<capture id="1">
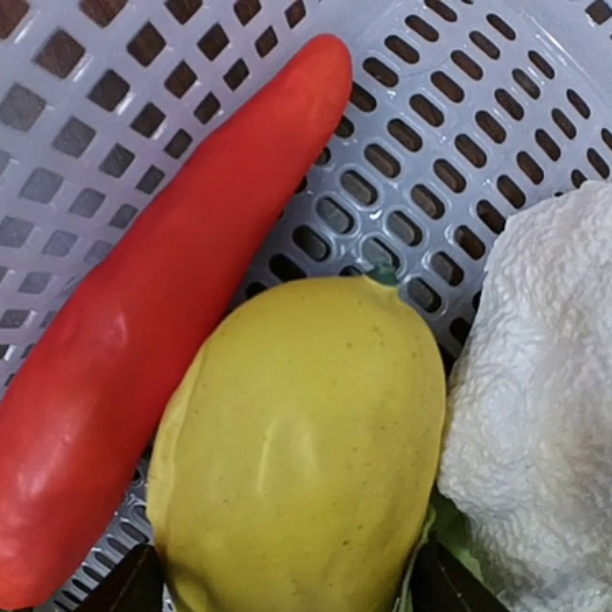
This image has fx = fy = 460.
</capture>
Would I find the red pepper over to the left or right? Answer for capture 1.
left

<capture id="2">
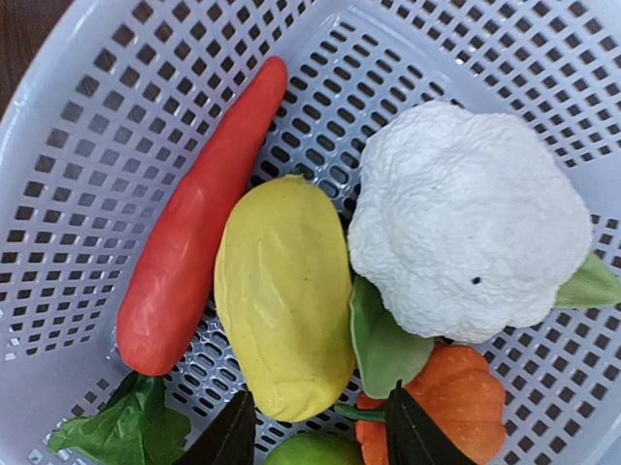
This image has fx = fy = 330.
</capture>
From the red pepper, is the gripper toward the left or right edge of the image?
right

